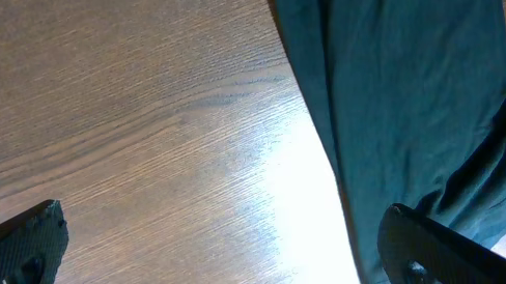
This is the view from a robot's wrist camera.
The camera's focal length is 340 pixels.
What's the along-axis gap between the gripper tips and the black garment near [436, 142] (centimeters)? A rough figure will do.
Depth-wise, along the approach, the black garment near [436, 142] lies in front of the fingers by 22 cm.

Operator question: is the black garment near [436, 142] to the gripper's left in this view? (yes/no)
No.

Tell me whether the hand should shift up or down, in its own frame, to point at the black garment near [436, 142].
To aim directly at the black garment near [436, 142], the end effector must shift, in its own frame, down.

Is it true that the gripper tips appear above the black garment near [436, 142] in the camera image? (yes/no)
No.

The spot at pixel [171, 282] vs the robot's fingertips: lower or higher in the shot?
In the shot, the spot at pixel [171, 282] appears lower than the robot's fingertips.

